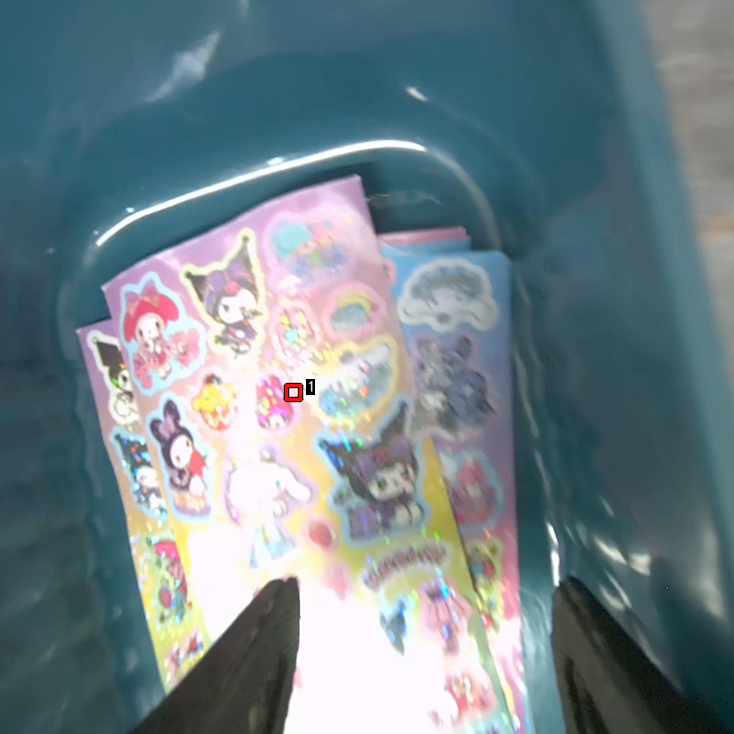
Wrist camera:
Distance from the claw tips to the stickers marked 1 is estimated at 6 centimetres.
